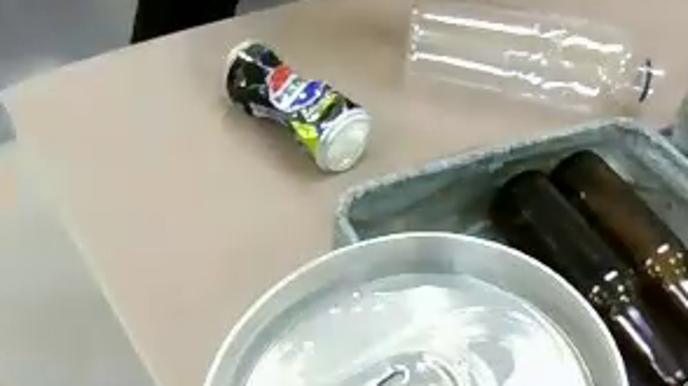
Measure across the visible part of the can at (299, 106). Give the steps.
Physical size ≈ 13.7 cm
Edge pixels: (229, 53), (362, 153)
Size in the image = √((362 - 229)² + (153 - 53)²) = 166 px
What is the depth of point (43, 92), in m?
0.71
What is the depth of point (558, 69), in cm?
76.2
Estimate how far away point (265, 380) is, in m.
0.09
